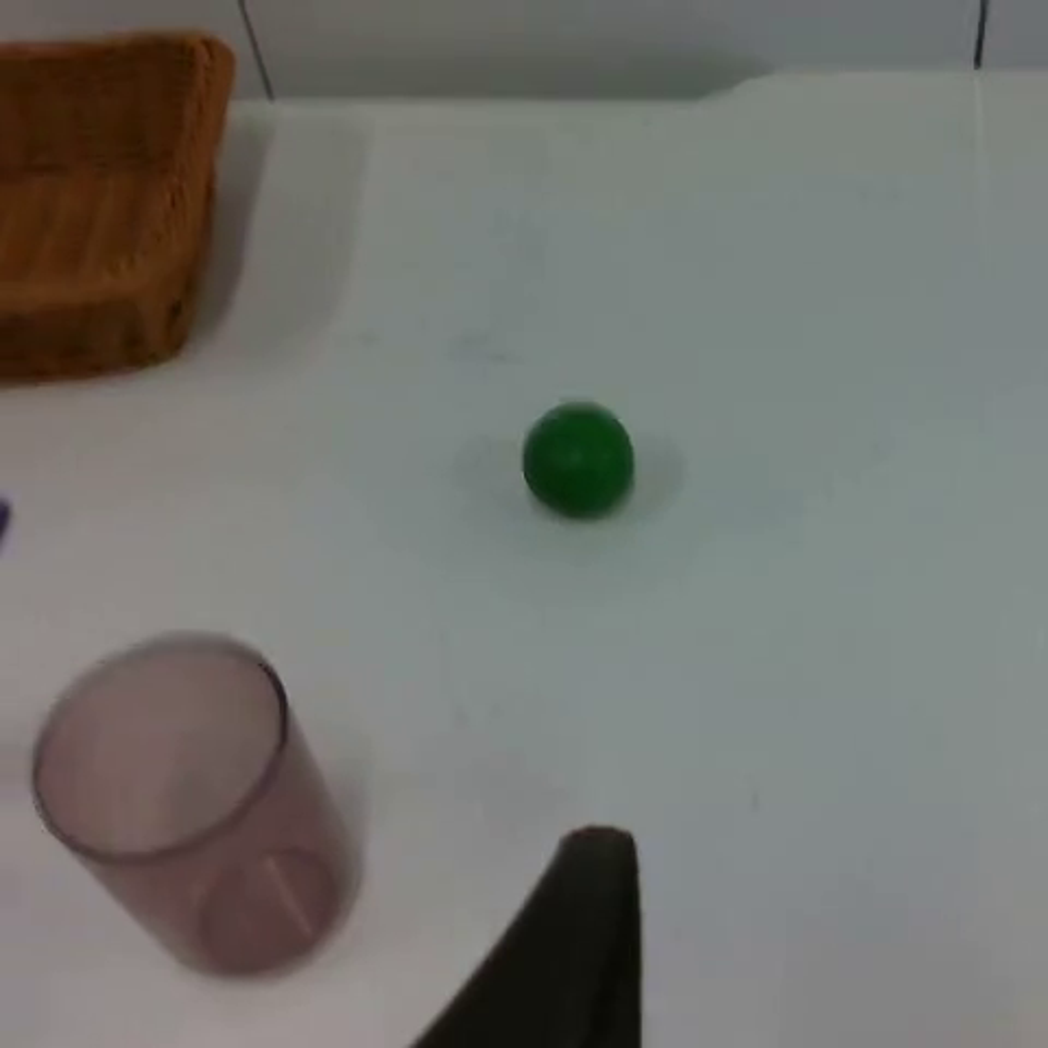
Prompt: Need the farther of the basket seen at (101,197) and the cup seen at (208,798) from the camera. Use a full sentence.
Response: Measured from the camera, the farther of the basket seen at (101,197) and the cup seen at (208,798) is the basket.

